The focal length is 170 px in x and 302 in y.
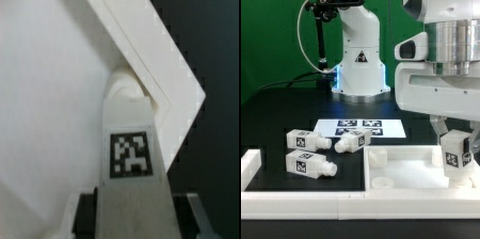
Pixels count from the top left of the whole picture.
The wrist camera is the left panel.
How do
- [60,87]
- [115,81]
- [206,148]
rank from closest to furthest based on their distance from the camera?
1. [115,81]
2. [60,87]
3. [206,148]

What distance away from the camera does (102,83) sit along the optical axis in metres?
0.150

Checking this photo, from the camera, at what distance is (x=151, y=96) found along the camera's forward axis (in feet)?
0.438

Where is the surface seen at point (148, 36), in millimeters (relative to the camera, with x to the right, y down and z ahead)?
(20, -33, 121)

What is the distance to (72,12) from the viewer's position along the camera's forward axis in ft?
0.451

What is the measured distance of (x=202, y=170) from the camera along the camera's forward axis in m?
0.179

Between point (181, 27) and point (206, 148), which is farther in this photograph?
point (206, 148)

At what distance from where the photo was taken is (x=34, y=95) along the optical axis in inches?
5.79

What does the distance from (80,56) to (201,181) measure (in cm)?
14.4

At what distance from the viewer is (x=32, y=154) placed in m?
0.157

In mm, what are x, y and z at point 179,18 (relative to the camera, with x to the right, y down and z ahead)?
(52, -49, 149)

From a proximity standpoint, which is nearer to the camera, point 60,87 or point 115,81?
point 115,81

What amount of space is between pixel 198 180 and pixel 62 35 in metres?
0.158

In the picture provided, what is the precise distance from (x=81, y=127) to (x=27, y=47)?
5.8cm

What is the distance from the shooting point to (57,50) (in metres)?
0.142

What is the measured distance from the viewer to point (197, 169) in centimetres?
17.8

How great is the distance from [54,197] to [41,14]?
9.6 cm
